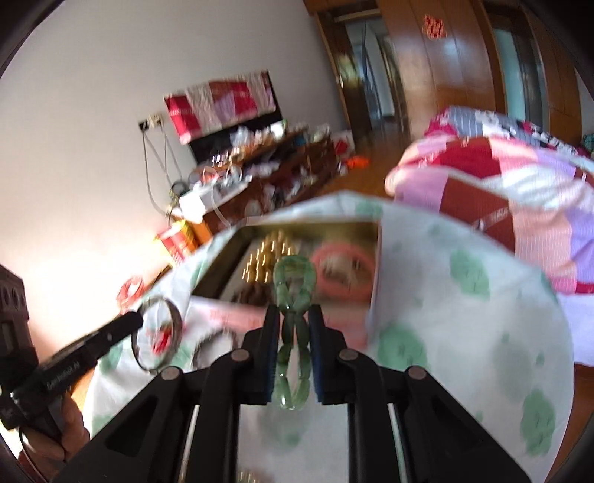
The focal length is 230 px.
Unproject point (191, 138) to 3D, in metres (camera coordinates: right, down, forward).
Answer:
(-0.612, -0.716, 1.181)

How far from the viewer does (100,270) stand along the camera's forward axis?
1.07 meters

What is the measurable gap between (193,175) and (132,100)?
72.5cm

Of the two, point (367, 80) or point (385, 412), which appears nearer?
point (385, 412)

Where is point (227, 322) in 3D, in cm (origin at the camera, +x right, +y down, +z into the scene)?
(-6.7, 7.3, 23.0)

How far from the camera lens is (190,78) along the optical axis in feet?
3.80

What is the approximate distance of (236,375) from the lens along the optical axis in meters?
0.07

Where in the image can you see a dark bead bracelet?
(212, 342)

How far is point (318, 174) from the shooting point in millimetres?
1816

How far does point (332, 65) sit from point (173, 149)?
2.39m

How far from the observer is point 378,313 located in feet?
0.69

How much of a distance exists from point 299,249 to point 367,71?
13.498ft

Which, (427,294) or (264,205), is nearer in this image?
(427,294)

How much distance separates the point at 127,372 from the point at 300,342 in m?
0.27

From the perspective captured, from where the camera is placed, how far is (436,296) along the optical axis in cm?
19.6

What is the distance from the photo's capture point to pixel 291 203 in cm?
161.4

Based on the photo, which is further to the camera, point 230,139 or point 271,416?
point 230,139

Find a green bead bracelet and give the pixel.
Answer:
[295,282]

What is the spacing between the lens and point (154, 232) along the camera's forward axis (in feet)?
4.34

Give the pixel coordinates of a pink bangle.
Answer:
(343, 272)
